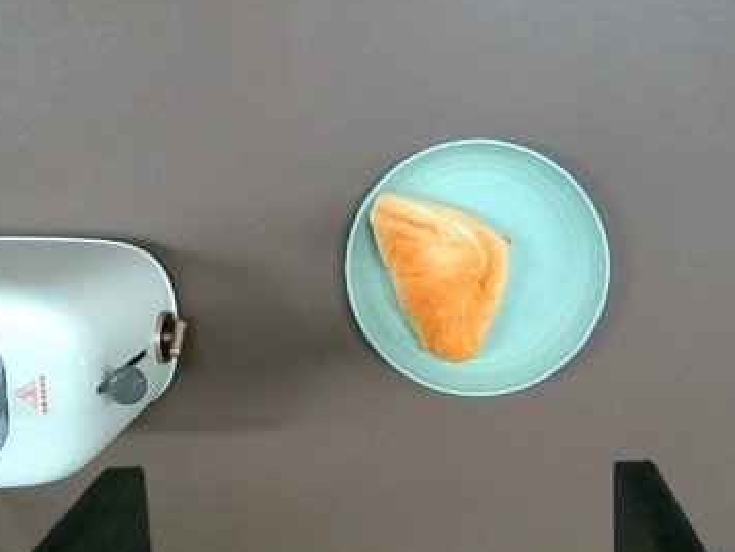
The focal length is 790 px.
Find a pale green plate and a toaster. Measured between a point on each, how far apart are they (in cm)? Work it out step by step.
Pale green plate: pixel (508, 185), depth ≈ 60.8 cm
Toaster: pixel (81, 323), depth ≈ 48.3 cm
Gap in the image plane ≈ 28.5 cm
Depth gap = 60.8 - 48.3 = 12.5 cm
Total distance = sqrt(gap in the image plane^2 + depth gap^2) = sqrt(28.5^2 + 12.5^2) = 31.1 cm
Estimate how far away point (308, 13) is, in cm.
60.2
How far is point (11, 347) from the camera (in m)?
0.468
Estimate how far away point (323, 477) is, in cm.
64.7
